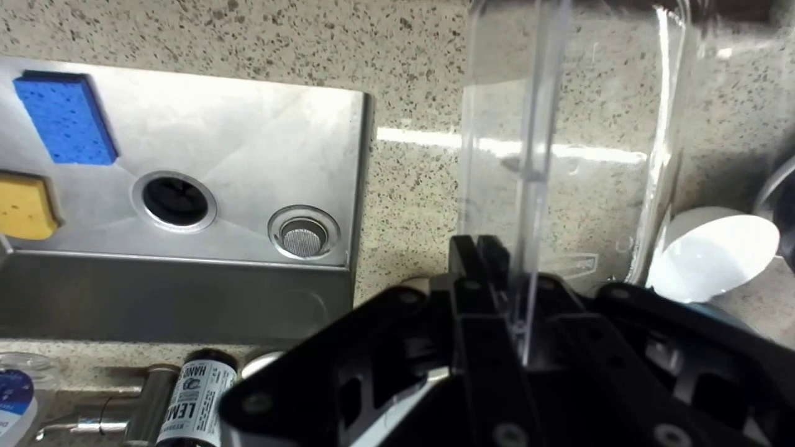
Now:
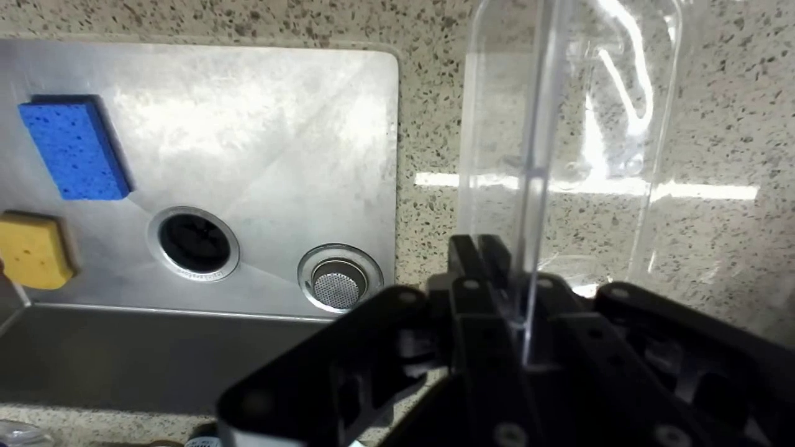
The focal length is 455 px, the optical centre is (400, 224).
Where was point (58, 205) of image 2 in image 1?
[45, 166]
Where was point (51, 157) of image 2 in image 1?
[44, 127]
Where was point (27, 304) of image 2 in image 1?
[9, 251]
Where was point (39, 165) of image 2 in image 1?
[27, 131]
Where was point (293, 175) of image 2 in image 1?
[268, 149]
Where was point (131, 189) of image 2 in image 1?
[118, 155]
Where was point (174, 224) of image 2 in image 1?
[154, 183]
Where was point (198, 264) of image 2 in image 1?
[176, 217]
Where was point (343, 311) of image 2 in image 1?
[305, 259]
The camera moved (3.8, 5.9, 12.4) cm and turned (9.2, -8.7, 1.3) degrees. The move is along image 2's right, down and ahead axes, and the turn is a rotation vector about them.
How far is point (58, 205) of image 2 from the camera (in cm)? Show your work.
In image 1: (45, 166)
Lens distortion: small
With the camera's turn undone = (45, 166) rotated by (-9.2, 8.7, -1.3) degrees = (146, 248)
Disparity in x = 146 − 58 = 88 px
Pixels from centre = 146 − 400 = -254 px
Depth = (focal length × move right − pixels from centre × move ahead) ÷ disparity = (455 × 3.8 − (-254) × 12.4) ÷ 88 = (1729 − (-3149.6)) ÷ 88 = 4878.6 ÷ 88 = 55.4 cm
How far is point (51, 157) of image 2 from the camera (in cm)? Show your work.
In image 1: (44, 127)
Lens distortion: small
With the camera's turn undone = (44, 127) rotated by (-9.2, 8.7, -1.3) degrees = (148, 214)
Disparity in x = 148 − 51 = 97 px
Pixels from centre = 148 − 400 = -252 px
Depth = (focal length × move right − pixels from centre × move ahead) ÷ disparity = (455 × 3.8 − (-252) × 12.4) ÷ 97 = (1729 − (-3124.8)) ÷ 97 = 4853.8 ÷ 97 = 50.0 cm
